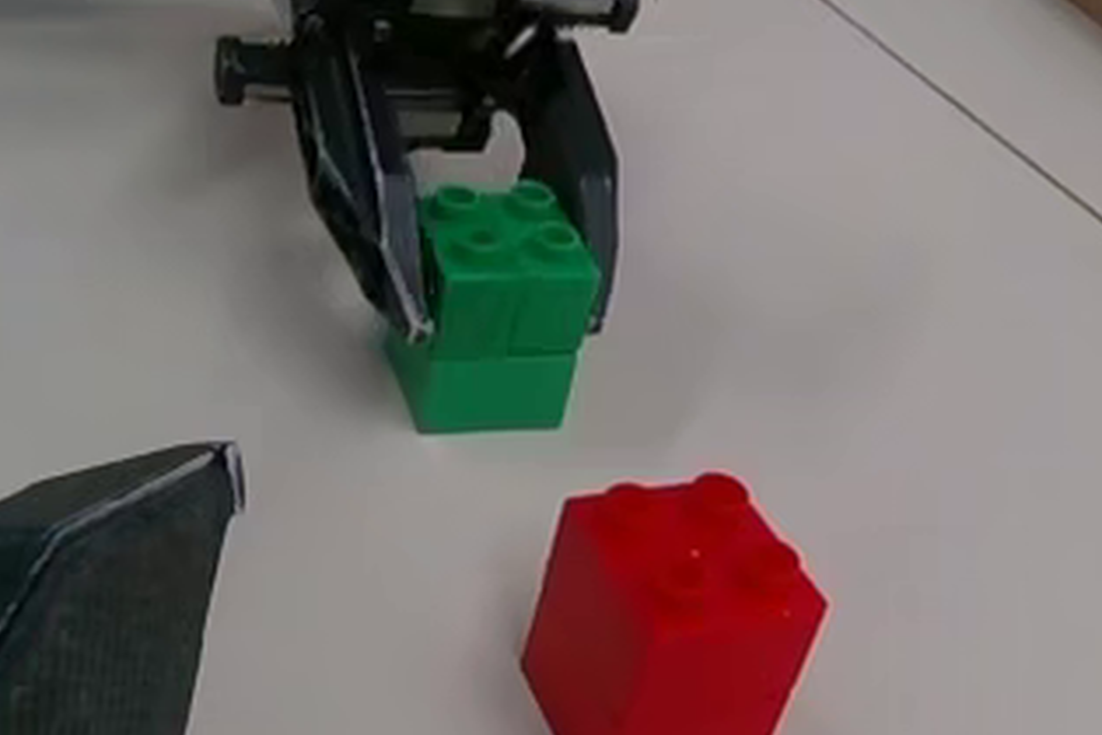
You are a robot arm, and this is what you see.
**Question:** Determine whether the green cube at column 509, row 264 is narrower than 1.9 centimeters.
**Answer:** no

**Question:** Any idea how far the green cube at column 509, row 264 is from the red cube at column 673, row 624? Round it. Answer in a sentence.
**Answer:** The real-world distance between the green cube at column 509, row 264 and the red cube at column 673, row 624 is approximately 10 centimeters.

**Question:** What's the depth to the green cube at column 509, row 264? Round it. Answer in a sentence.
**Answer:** The green cube at column 509, row 264 appears at a camera distance of 27 centimeters.

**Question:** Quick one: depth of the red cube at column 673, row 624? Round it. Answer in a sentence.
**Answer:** The estimated depth of the red cube at column 673, row 624 from the camera is 20 centimeters.

